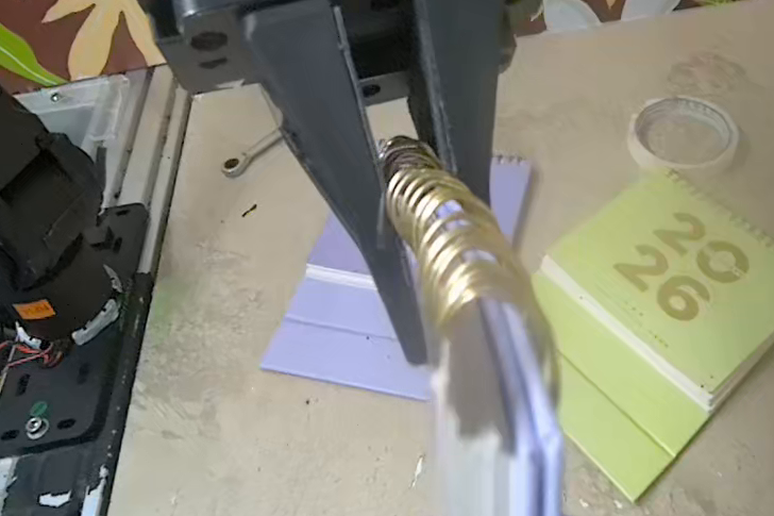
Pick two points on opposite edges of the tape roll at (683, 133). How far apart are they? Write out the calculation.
True span ≈ 9.4 cm
Edge pixels: (628, 134), (738, 134)
Span in the image = 738 - 628 = 110 px
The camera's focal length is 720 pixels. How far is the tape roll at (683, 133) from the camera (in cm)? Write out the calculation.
Depth = focal length · true span / span in the image = 720 · 9.4 / 110 = 61.5 cm
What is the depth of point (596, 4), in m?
0.823
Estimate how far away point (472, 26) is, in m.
0.179
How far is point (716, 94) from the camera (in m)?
0.673
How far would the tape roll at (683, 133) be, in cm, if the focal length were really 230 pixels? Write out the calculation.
Depth = focal length · true span / span in the image = 230 · 9.4 / 110 = 19.7 cm
